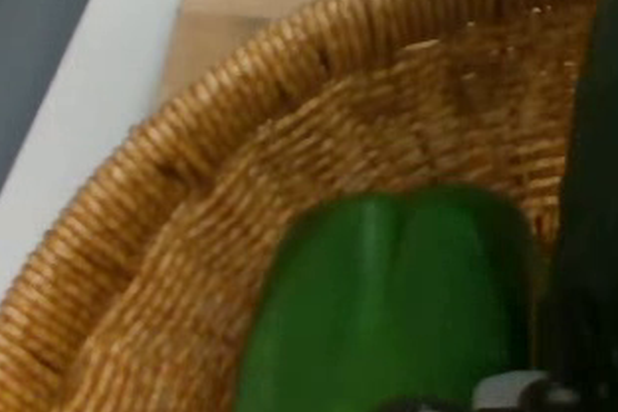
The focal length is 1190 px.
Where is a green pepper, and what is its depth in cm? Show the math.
Location: (365, 345)
Edge pixels: (237, 390), (530, 228)
Span in the image = √((530 - 237)² + (390 - 228)²) = 335 px
True span ≈ 6.8 cm
Depth = focal length × true span / span in the image = 1190 × 6.8 / 335 = 24.2 cm
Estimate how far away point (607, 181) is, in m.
0.161
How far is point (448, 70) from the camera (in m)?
0.272
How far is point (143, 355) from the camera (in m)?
0.265
